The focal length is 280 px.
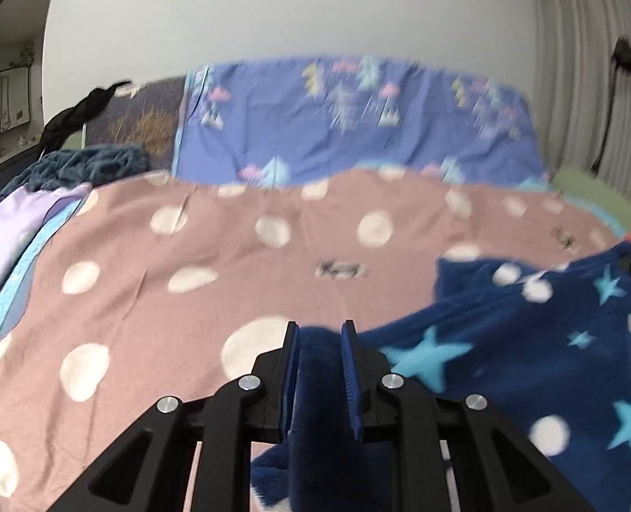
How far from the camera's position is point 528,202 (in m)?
0.569

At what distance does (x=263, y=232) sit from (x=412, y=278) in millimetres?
277

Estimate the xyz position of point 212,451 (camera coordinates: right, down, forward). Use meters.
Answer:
(-0.025, 0.046, 0.050)

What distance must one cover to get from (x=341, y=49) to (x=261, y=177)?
0.630 meters

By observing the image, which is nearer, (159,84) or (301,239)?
(301,239)

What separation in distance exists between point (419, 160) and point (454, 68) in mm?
599

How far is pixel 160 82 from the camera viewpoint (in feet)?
2.455

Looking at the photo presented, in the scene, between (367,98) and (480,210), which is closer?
(480,210)

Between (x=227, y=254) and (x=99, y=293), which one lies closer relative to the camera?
(x=99, y=293)

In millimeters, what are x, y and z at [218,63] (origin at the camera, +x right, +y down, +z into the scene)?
(-378, -741, 814)

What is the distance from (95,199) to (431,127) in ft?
3.347

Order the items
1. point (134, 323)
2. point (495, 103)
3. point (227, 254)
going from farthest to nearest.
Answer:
point (495, 103) → point (227, 254) → point (134, 323)

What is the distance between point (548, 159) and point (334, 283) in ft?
4.969

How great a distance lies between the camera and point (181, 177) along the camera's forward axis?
71.3cm

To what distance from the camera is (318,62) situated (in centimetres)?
79.2

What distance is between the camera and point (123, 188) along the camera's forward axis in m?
0.440

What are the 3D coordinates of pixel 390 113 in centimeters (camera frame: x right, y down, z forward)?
(25.8, -49.5, 83.2)

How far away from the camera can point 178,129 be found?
0.760 m

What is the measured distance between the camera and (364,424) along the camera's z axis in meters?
0.063

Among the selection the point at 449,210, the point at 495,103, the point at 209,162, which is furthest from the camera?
the point at 495,103

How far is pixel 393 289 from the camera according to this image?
0.977ft

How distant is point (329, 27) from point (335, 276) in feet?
3.387

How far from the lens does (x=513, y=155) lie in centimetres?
85.5
